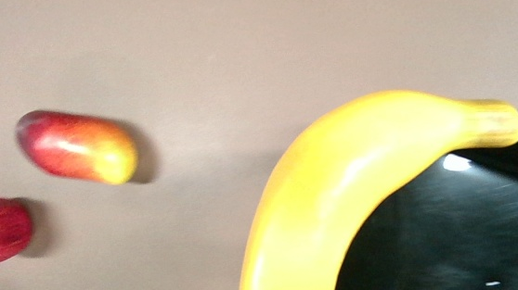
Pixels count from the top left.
Quick check: width of the red-yellow mango at (79,147)? Reply in plain English.
Answer: 60 mm wide.
How long is the red-yellow mango at (79,147) from one end to the other? Reply in plain English.
Answer: Estimated 113 mm.
Is it the long yellow banana at (316,223) or the red-yellow mango at (79,147) that's farther from the camera? Reply in plain English.
Answer: The red-yellow mango is further.
